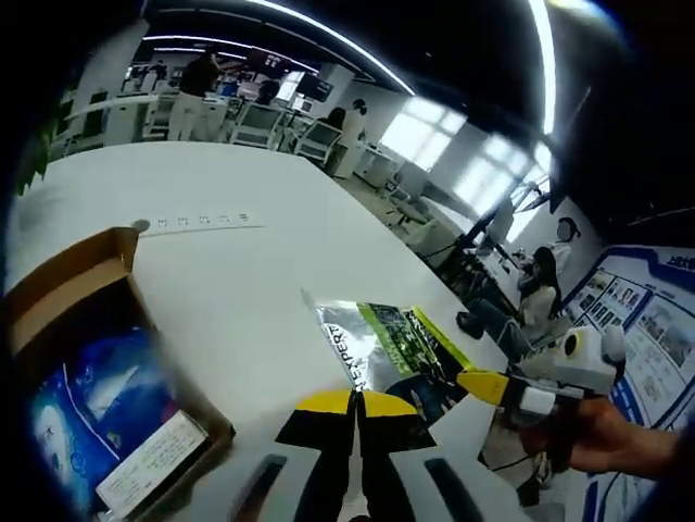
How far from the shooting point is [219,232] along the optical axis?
0.342 meters

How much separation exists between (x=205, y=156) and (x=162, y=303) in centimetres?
58.9

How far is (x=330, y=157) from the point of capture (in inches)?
121.37

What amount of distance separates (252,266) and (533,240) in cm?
420.4

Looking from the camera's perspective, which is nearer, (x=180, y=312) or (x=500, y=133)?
(x=180, y=312)

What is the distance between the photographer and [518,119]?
247.1cm

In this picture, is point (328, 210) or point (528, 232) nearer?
point (328, 210)

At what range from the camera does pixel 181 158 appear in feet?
1.478

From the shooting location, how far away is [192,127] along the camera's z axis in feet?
5.073

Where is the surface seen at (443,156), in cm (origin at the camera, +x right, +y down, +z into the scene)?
(162.8, -240.4, 364.0)

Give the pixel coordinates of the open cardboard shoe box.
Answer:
(68, 284)

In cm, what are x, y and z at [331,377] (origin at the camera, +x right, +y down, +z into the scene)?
(-3.2, 11.6, 26.4)

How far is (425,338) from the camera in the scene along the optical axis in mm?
196

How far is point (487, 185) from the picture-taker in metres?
3.322

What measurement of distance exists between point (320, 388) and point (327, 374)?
0.87 inches

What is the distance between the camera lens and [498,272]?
2.459ft

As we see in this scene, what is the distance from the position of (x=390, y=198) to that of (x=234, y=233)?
2.570m

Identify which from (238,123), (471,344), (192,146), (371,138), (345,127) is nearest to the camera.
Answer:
(471,344)
